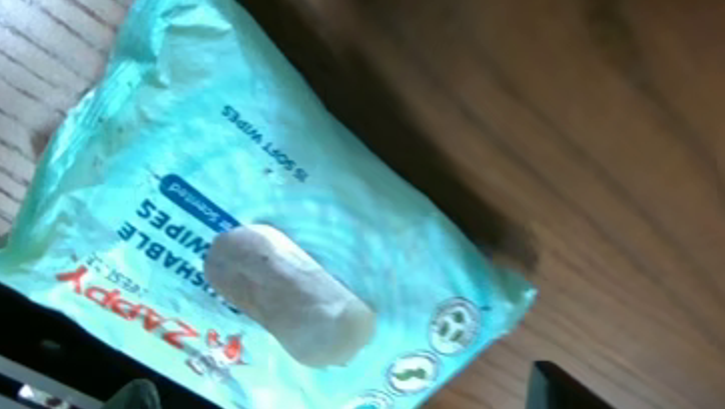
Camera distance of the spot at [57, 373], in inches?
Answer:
The camera is 6.8 inches from the spot at [57, 373].
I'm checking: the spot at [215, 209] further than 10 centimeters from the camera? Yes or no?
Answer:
Yes
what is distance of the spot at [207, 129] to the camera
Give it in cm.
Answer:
The spot at [207, 129] sits about 12.6 centimeters away.
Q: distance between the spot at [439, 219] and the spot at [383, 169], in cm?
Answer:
Around 2.0 centimeters, point to point.
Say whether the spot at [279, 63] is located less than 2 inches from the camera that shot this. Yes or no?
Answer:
No
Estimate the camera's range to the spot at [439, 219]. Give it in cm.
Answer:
Looks like 15.7 centimeters.
